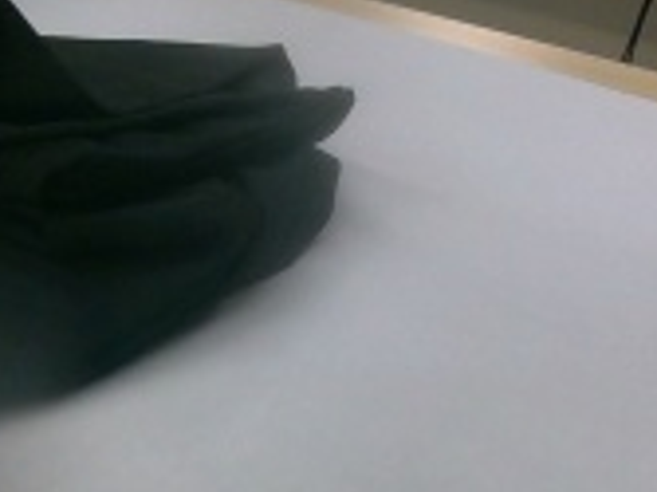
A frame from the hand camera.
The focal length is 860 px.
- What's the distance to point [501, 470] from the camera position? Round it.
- About 0.20 m.
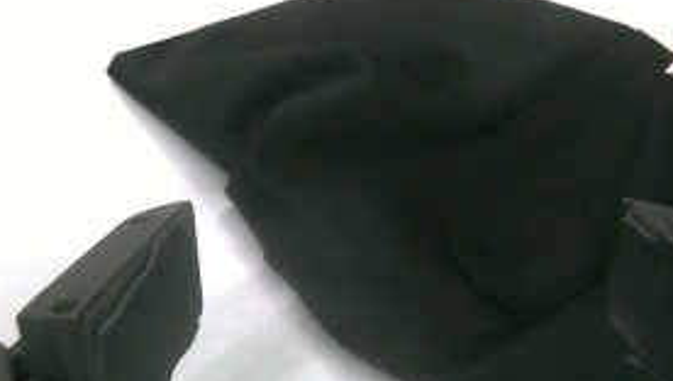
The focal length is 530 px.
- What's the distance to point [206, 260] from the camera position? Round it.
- About 0.16 m.
